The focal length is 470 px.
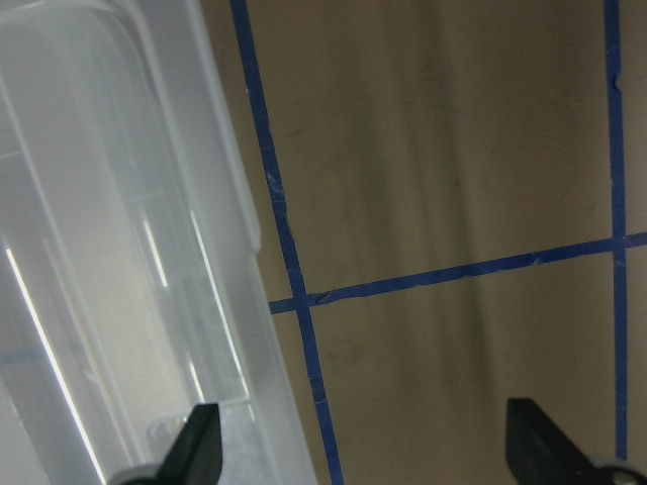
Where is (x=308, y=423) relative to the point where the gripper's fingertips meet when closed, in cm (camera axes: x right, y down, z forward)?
(-2.5, 8.6, 21.1)

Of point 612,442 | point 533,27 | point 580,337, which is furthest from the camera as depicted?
point 612,442

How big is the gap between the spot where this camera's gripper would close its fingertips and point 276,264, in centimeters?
18.7

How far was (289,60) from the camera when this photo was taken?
0.990 feet

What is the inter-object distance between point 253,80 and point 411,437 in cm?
29.5

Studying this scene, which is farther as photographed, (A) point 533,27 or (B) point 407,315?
(B) point 407,315

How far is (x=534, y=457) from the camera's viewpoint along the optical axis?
0.410 ft

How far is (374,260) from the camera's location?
338mm

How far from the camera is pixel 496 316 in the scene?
35.3 cm

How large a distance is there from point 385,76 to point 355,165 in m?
0.060

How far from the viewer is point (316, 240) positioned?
13.10 inches

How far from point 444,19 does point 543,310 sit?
0.219 m

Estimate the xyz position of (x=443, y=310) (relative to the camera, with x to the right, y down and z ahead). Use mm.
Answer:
(87, 51, 350)

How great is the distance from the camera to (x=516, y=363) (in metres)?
0.363

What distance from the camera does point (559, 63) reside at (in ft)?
1.009

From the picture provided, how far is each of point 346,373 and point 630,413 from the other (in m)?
0.235

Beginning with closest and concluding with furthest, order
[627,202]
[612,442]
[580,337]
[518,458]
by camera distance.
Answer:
[518,458]
[627,202]
[580,337]
[612,442]

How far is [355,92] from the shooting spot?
1.011ft

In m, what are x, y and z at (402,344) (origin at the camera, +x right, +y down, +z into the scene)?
(0.058, 0.077, 0.356)

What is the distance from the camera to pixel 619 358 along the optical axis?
1.198 ft

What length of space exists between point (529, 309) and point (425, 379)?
0.310 ft

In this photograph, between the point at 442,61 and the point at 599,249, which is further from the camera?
the point at 599,249

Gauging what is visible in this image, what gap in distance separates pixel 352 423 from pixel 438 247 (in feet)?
0.513

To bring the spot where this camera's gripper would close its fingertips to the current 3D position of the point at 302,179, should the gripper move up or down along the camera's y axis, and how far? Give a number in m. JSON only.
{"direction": "up", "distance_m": 0.101}

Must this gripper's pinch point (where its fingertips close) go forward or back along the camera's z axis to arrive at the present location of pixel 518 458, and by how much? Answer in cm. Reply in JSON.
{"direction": "back", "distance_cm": 2.4}

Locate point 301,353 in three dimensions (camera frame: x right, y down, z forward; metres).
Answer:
(-0.018, 0.083, 0.354)

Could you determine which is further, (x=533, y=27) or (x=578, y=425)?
(x=578, y=425)
